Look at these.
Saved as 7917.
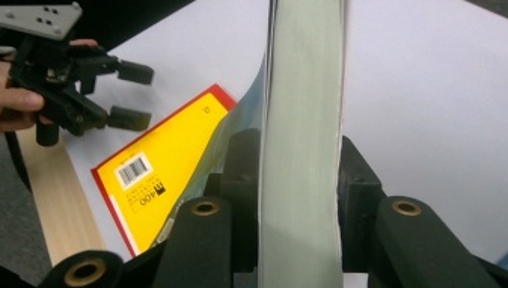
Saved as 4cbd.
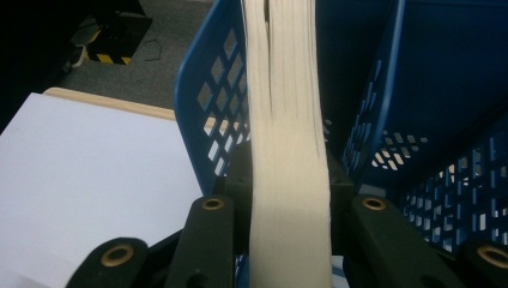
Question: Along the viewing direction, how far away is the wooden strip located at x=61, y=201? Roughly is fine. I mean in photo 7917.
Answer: 39 centimetres

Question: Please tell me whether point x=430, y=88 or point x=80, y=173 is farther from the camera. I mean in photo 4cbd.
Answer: point x=80, y=173

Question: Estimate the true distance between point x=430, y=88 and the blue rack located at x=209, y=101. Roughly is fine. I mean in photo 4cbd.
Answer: 14 centimetres

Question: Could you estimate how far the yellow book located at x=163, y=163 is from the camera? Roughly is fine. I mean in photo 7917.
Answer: 33 centimetres

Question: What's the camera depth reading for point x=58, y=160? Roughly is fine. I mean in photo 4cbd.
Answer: 44 centimetres

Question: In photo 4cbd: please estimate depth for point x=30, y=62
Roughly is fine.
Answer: 121 centimetres

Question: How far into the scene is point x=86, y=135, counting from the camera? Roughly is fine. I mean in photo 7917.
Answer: 41 centimetres

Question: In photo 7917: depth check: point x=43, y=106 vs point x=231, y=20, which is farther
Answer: point x=231, y=20

